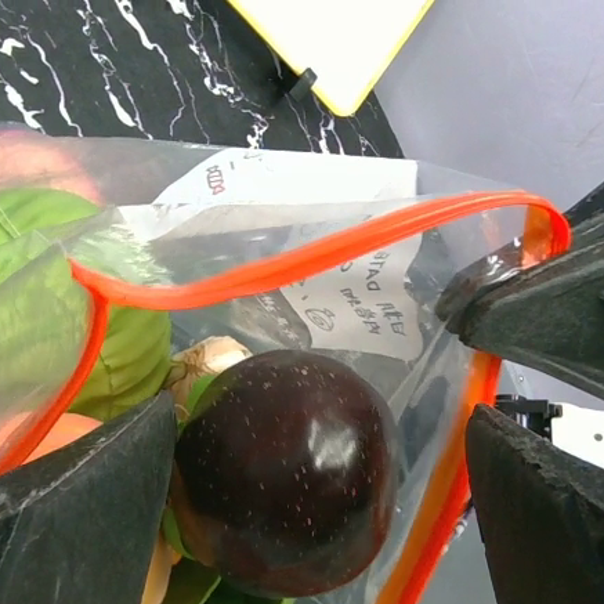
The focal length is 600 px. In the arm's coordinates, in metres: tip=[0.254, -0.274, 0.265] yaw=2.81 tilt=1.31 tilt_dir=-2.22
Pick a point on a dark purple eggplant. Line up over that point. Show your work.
Dark purple eggplant: at (289, 472)
Where the gripper would land: (317, 412)
Error right in the picture ≈ -0.014 m
Error up in the picture ≈ -0.015 m
Picture right, in the arm's axes = (cos(yaw), sin(yaw)) = (cos(2.81), sin(2.81)) = (-0.946, 0.326)
Picture up, in the arm's axes = (-sin(yaw), cos(yaw)) = (-0.326, -0.946)
Move = error right · picture right + error up · picture up = -0.014 · (-0.946, 0.326) + (-0.015) · (-0.326, -0.946) = (0.018, 0.010) m
Goal = tip + move = (0.254, -0.274) + (0.018, 0.010) = (0.272, -0.264) m
Distance to move = √(0.018² + 0.010²) = 0.021 m
Already lined up (within 0.02 m)? 0.021 ≥ 0.02, so no
